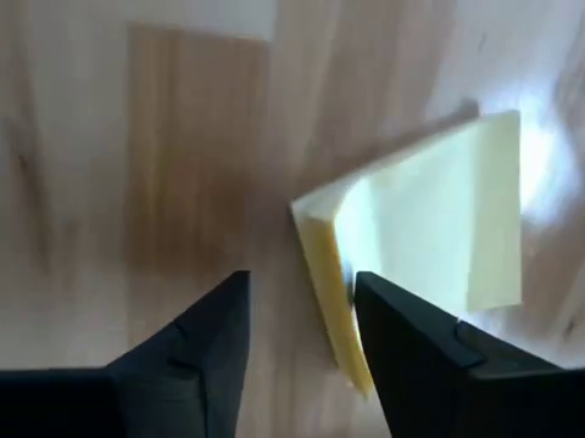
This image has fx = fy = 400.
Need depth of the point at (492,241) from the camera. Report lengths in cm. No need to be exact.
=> Around 15 cm.
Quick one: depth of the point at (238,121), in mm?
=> 97 mm, roughly.
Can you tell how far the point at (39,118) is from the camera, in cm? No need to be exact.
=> Close to 8 cm.
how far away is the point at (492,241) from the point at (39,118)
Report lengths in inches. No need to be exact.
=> I get 6 in.
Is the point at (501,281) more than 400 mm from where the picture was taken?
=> Nope
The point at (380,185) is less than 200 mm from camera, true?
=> Yep
